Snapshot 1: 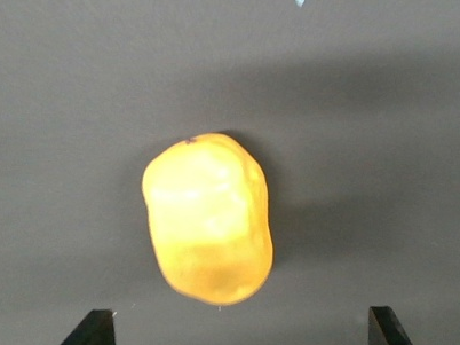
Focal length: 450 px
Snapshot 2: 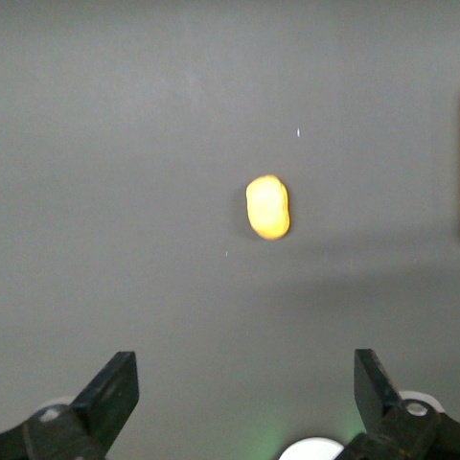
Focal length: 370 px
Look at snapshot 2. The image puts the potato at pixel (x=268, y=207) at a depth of 54 centimetres.
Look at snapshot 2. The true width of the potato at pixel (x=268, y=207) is 6 centimetres.
